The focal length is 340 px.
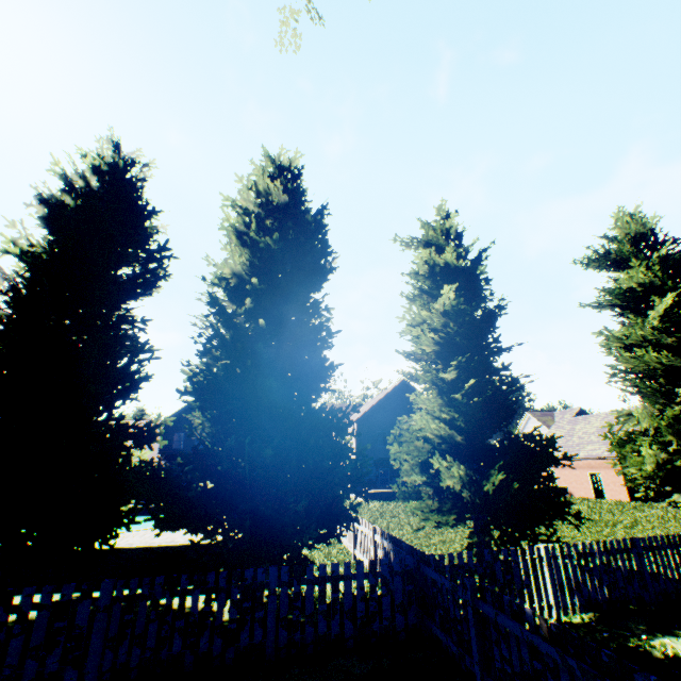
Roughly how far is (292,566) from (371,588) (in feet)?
5.20

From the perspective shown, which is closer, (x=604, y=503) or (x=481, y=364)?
(x=481, y=364)

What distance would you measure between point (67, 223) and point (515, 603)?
11975 millimetres

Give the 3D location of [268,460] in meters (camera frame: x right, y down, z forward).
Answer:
(-1.43, 2.39, 6.80)

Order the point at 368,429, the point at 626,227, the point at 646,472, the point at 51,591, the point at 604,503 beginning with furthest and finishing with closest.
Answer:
the point at 368,429
the point at 604,503
the point at 626,227
the point at 646,472
the point at 51,591

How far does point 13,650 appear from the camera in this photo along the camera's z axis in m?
4.71

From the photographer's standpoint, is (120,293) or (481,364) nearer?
(120,293)

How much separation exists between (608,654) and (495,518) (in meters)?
8.02

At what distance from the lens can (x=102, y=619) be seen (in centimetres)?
502

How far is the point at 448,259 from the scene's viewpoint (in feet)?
37.8

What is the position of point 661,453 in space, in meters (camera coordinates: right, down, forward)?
(12.21, 4.31, 12.96)

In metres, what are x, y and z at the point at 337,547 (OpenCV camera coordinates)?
(-0.10, 7.57, 12.46)

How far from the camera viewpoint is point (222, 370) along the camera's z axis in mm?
7633

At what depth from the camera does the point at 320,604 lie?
5727mm

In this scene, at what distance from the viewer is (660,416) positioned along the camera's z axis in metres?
12.5

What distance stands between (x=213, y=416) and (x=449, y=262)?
28.9 feet

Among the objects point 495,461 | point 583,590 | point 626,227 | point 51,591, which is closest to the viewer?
point 51,591

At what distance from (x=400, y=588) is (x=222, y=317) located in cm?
695

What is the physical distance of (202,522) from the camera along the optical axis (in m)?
7.38

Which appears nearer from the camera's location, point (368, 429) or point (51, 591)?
point (51, 591)

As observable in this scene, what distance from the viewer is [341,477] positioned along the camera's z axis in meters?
6.98

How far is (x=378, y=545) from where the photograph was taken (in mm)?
8914

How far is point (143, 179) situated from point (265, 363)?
8040 mm
